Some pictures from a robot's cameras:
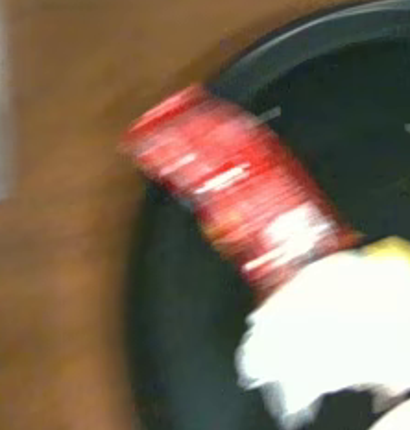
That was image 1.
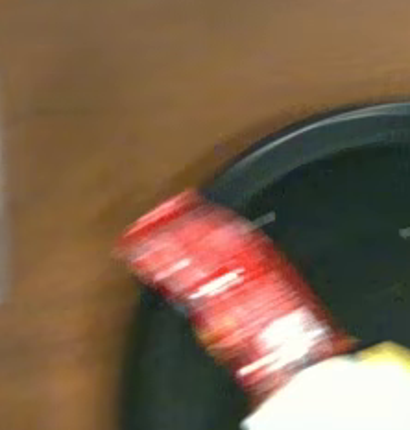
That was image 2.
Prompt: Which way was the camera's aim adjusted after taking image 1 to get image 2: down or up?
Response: Up

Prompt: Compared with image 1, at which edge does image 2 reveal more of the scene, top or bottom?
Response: Top

